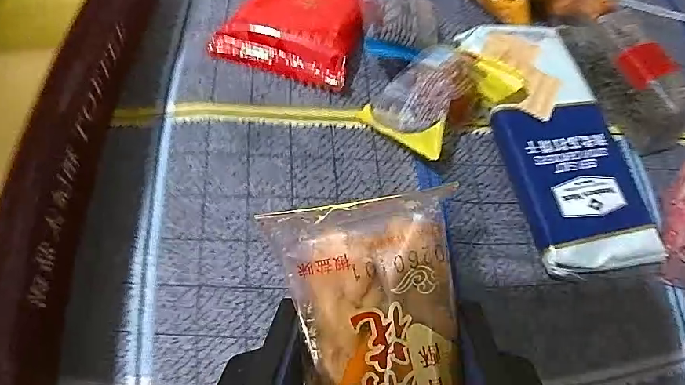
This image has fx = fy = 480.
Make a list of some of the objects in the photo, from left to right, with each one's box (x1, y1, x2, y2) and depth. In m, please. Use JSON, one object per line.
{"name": "yellow clear snack packet", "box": [355, 45, 525, 161], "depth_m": 0.176}
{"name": "blue and white packet", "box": [460, 25, 666, 278], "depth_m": 0.168}

